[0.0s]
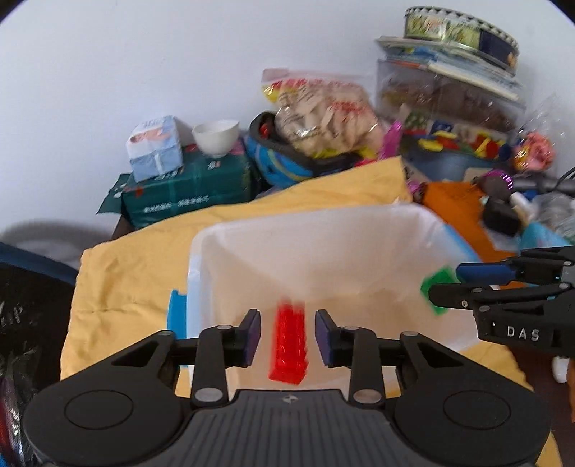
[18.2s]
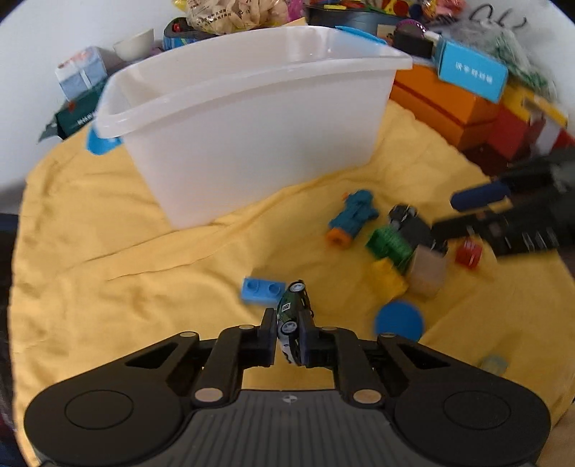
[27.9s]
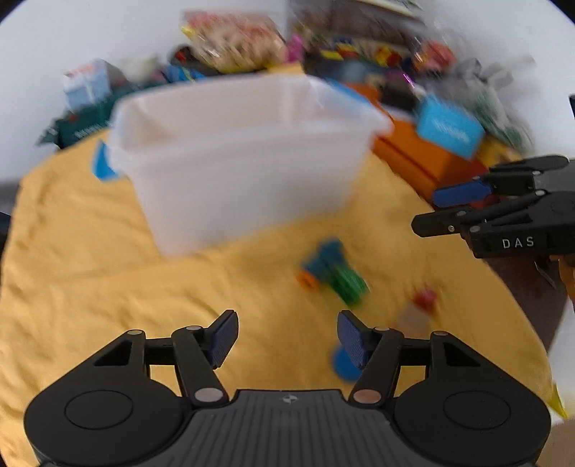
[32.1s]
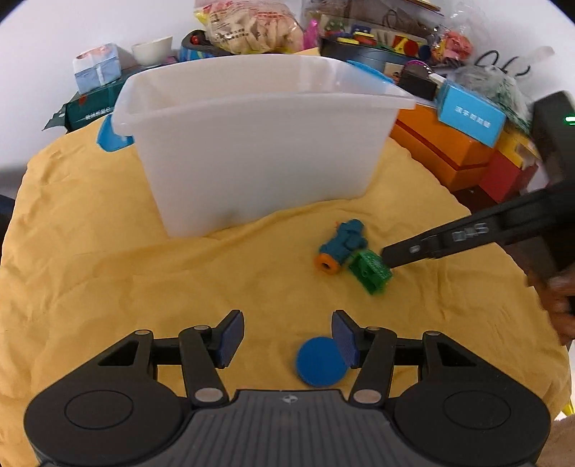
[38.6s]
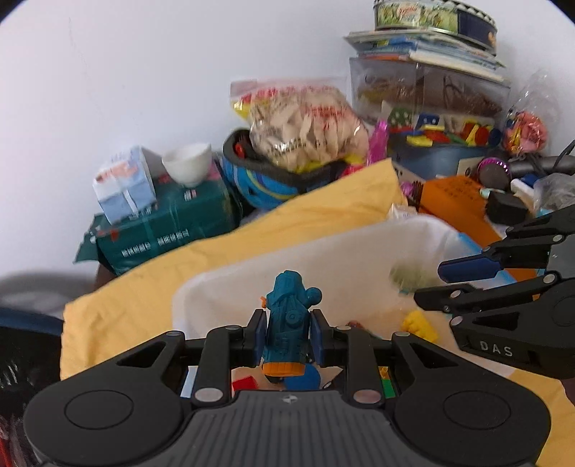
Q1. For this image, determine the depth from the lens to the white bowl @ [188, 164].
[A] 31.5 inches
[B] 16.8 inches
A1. [B]

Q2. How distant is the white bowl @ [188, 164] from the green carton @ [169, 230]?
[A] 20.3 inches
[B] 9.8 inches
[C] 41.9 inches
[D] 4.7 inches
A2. [D]

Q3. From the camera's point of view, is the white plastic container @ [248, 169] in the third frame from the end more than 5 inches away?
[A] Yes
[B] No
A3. [A]

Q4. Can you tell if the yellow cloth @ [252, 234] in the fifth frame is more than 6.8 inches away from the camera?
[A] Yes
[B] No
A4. [A]

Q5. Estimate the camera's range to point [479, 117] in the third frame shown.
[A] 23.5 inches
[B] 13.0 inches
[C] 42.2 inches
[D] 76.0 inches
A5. [B]

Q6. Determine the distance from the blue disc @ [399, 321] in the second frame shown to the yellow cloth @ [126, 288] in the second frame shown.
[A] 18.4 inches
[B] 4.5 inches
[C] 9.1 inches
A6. [C]

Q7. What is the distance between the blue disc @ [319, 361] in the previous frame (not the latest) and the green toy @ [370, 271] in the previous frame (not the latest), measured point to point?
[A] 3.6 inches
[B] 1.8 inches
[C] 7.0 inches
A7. [A]

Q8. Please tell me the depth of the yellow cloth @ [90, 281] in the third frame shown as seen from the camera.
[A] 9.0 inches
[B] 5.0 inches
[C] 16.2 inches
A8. [A]

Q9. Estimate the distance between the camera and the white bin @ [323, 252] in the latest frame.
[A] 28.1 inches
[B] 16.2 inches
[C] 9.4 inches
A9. [C]

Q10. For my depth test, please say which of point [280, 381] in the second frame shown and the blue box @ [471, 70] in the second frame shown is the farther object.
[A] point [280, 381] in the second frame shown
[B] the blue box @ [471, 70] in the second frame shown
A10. [B]

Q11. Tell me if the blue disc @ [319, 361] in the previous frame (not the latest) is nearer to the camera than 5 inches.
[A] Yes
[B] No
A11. [B]

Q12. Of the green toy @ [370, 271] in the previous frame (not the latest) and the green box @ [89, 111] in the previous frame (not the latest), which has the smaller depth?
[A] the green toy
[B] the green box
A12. [A]

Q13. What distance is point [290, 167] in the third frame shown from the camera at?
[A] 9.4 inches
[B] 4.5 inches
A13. [A]

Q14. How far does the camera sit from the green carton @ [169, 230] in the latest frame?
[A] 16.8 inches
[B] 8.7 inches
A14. [A]

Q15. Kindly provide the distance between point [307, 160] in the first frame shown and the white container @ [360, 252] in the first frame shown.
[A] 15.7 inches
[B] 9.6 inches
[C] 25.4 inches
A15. [B]

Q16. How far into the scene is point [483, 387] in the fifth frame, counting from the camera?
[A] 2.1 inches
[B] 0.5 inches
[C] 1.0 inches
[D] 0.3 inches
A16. [A]

